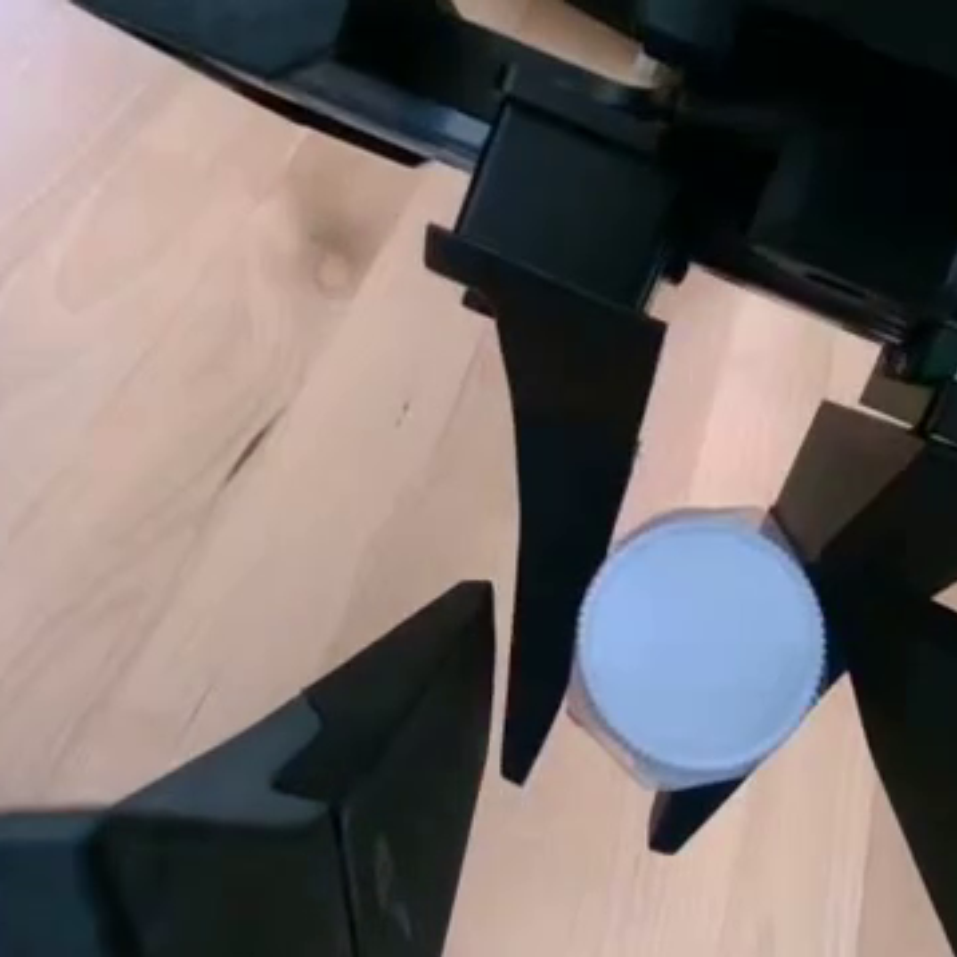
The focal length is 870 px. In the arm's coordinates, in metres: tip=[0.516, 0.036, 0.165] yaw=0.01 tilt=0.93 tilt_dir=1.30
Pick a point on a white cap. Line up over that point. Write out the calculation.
White cap: at (699, 626)
Going straight down, the gripper lands at: (687, 625)
Error right in the image ≈ -0.005 m
Error up in the image ≈ -0.006 m
Image right, in the arm's axes = (cos(yaw), sin(yaw)) = (cos(0.01), sin(0.01)) = (1.000, 0.010)
Image up, in the arm's axes = (-sin(yaw), cos(yaw)) = (-0.010, 1.000)
Move = error right × image right + error up × image up = -0.005 × (1.000, 0.010) + (-0.006) × (-0.010, 1.000) = (-0.005, -0.006) m
New position = tip + move = (0.516, 0.036) + (-0.005, -0.006) = (0.511, 0.030) m
Distance to move = √((-0.005)² + (-0.006)²) = 0.008 m
Lined up to begin with (within 0.02 m)? 0.008 < 0.02, so yes
